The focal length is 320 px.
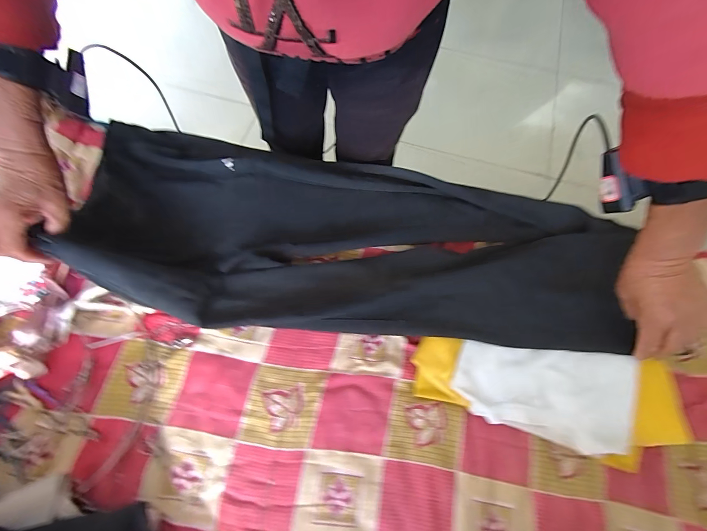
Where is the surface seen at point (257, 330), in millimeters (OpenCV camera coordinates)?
(-146, 100, 485)

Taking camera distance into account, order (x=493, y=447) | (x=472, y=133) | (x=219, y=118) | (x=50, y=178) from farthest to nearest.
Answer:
1. (x=472, y=133)
2. (x=219, y=118)
3. (x=493, y=447)
4. (x=50, y=178)

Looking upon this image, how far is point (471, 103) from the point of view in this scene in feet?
5.330

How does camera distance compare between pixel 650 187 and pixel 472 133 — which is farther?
pixel 472 133

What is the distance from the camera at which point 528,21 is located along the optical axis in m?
1.599

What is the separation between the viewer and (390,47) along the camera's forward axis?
12.61 inches

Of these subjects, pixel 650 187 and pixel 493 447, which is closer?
pixel 650 187

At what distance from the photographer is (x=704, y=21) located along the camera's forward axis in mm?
209

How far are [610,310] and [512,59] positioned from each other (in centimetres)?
166.0

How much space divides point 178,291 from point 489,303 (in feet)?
1.457

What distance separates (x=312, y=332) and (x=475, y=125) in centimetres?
150.8

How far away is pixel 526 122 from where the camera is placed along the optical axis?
1.444 metres

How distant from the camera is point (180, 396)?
45.0 centimetres

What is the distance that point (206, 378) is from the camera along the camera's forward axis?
17.88 inches

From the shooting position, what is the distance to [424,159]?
1.579m

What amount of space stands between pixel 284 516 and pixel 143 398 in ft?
0.803

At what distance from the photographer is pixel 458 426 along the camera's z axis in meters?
0.440

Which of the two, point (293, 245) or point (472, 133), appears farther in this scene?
point (472, 133)

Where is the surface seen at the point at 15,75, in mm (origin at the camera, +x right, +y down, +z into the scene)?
(-347, -195, 325)

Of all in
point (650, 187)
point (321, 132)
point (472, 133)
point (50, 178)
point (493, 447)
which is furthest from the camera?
point (472, 133)

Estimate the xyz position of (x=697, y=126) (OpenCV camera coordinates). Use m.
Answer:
(0.285, -0.115, 0.262)

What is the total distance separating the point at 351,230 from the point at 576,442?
17.46 inches

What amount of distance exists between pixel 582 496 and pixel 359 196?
1.772ft
